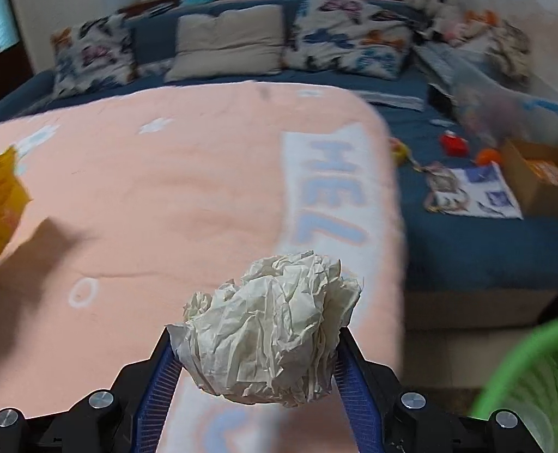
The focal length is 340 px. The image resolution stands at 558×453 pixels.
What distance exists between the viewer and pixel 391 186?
0.307 meters

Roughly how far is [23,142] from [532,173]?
1088mm

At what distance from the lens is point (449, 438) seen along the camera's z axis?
55 mm

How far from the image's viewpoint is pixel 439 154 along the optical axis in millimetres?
871

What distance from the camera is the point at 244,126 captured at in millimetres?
386

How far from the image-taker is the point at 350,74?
141.7cm

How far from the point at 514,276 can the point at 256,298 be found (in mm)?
768

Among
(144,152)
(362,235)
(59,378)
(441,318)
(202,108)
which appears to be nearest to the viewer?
(59,378)

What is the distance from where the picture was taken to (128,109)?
1.555ft

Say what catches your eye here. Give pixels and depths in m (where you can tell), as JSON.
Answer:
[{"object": "blanket", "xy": [144, 202], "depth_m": 0.290}, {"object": "cardboard box", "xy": [550, 181]}, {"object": "crumpled white paper ball", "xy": [269, 327], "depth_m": 0.087}]

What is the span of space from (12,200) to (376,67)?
1.527 metres

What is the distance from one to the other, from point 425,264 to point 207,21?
62.71 inches

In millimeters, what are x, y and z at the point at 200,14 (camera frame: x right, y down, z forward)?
(-404, -1166, 1535)

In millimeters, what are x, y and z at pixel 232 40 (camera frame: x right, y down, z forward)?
(-222, -960, 1526)

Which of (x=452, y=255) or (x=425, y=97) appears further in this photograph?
(x=425, y=97)

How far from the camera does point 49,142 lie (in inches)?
17.06

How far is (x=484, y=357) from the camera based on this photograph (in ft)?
2.545

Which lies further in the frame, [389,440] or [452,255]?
[452,255]
